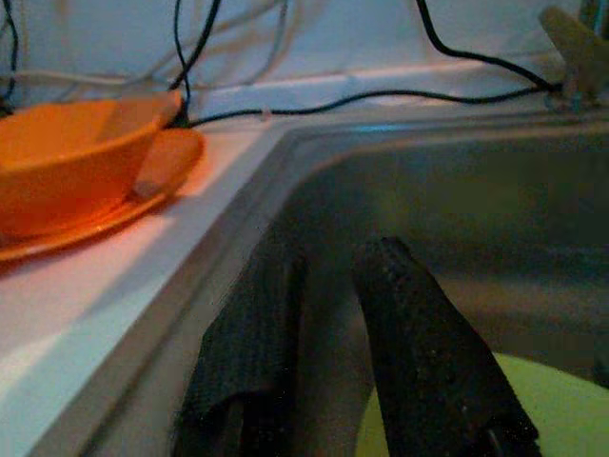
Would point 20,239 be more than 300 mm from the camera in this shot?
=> no
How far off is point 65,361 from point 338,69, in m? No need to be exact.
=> 0.36
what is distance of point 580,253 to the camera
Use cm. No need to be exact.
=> 34
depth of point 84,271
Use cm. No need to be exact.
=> 22
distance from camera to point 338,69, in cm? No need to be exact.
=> 40
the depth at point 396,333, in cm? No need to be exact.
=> 7
